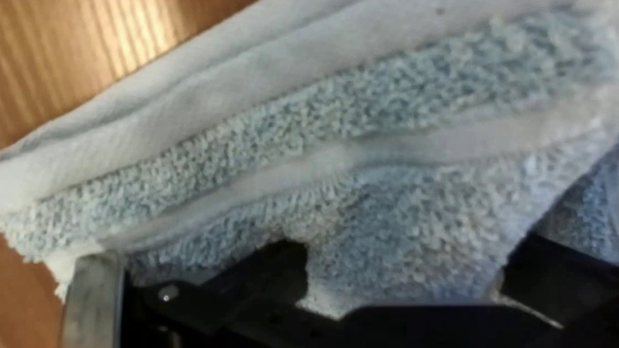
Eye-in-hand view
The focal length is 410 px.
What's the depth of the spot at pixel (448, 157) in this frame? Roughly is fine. About 11 cm.
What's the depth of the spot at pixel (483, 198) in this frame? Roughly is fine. About 11 cm.
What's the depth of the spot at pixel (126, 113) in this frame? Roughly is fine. About 11 cm.
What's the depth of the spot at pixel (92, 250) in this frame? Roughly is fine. About 12 cm.
